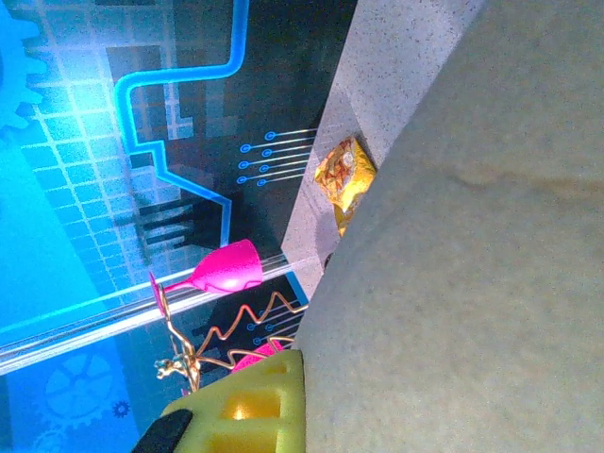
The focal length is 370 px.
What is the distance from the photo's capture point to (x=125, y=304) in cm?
79.2

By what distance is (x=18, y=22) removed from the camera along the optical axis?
12.61 inches

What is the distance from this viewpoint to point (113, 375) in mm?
743

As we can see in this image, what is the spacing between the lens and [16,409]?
2.211 feet

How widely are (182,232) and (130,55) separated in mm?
353

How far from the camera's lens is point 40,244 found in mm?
541

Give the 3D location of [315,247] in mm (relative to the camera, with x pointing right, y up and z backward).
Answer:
(24, -35, -735)

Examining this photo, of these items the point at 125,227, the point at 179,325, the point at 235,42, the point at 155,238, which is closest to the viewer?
the point at 235,42

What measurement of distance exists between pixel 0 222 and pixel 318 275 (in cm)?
52.3

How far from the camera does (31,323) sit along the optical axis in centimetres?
68.6

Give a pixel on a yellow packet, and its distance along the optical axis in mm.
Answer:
[342, 175], 532 mm

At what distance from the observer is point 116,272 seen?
68.4 centimetres

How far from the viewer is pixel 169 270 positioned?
2.502ft

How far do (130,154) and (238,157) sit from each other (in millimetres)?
159

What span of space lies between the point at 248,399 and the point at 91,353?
32.83 inches

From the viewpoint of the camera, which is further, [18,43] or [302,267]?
[302,267]

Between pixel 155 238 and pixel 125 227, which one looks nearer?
pixel 125 227

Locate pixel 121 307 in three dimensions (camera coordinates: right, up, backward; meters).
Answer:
(-0.391, -0.165, -0.789)
